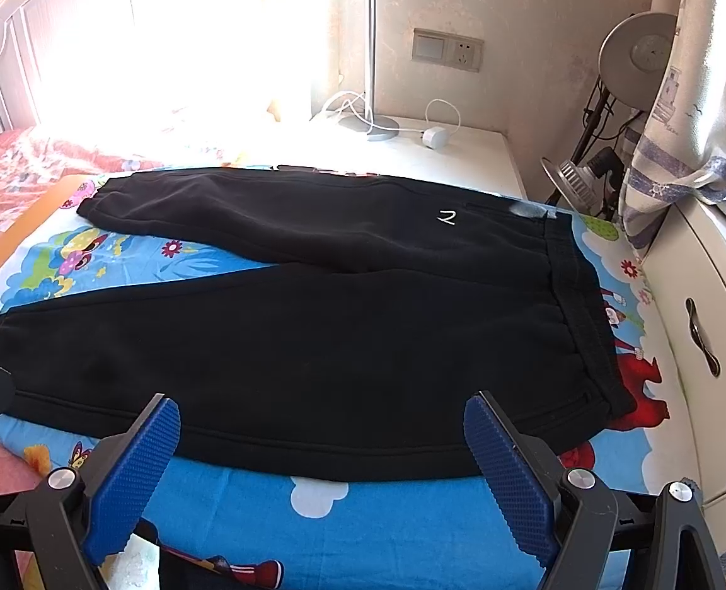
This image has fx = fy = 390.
From the lens, the spot at (219, 154) is about 29 inches away.
The spot at (619, 431) lies at roughly 14 inches from the camera.
The spot at (303, 199) sits 22 inches from the camera.
The estimated depth of the spot at (585, 154) from the camera is 32 inches.
Relative to the camera, the spot at (466, 546) sits at a depth of 10 inches.
Between the spot at (428, 96) and the spot at (496, 215), the greater distance from the camera belongs to the spot at (428, 96).
